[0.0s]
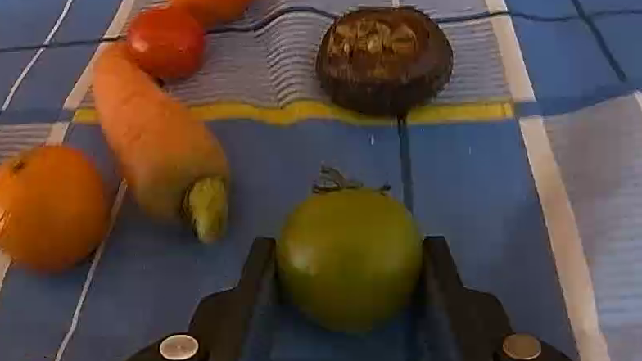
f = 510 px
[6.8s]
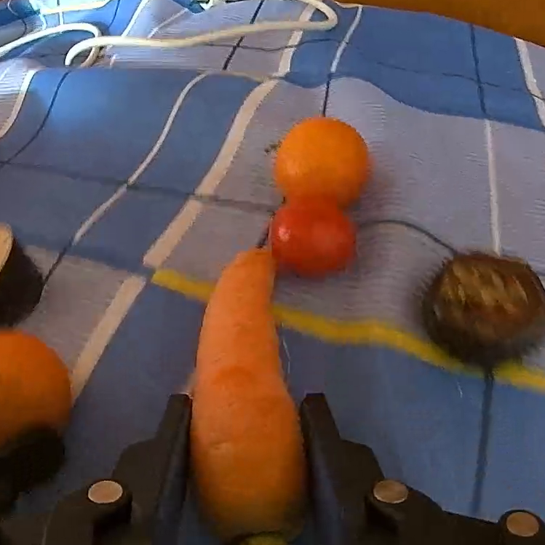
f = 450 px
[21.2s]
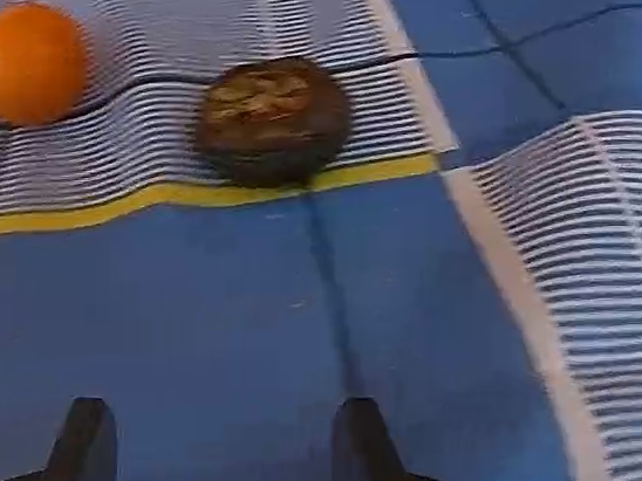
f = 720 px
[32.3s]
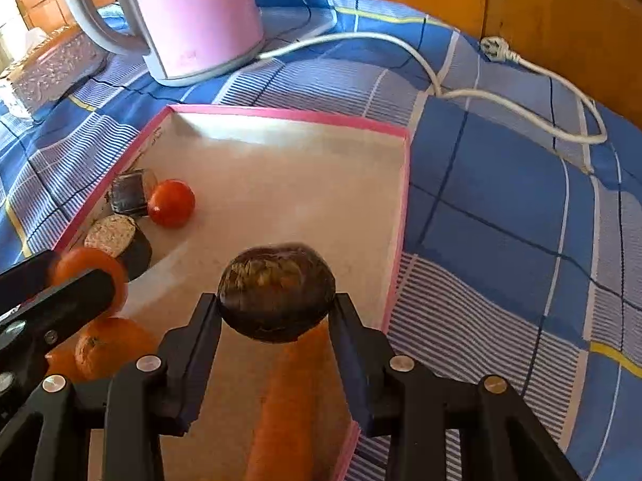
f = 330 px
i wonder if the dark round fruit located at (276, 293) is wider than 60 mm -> No
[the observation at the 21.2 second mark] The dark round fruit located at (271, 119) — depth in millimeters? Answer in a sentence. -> The dark round fruit located at (271, 119) is at a depth of 186 mm.
